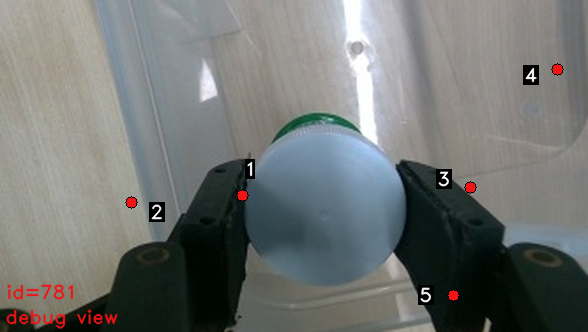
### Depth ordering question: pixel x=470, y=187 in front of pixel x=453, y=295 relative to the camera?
no

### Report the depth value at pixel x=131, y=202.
Depth: 19.3 centimetres.

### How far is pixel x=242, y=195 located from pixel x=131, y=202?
That's roughly 12.5 centimetres.

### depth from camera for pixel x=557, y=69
I'd estimate 18.6 centimetres.

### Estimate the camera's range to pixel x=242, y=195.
Maybe 9.1 centimetres.

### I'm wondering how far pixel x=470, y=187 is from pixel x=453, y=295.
13.6 centimetres or so.

